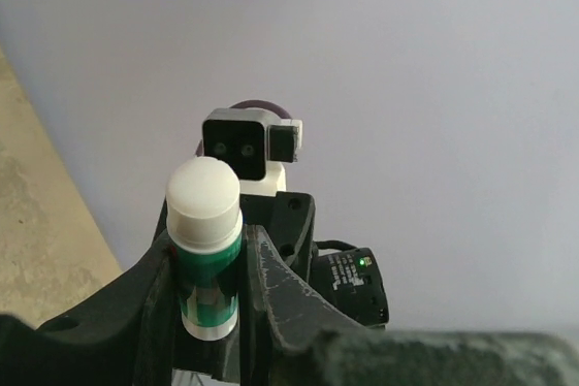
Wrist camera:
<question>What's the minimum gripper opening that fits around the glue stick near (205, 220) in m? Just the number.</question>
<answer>0.017</answer>
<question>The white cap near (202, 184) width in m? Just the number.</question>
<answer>0.017</answer>
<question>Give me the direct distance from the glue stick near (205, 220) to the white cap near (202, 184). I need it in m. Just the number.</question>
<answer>0.009</answer>
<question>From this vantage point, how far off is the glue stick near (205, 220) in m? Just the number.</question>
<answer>0.103</answer>
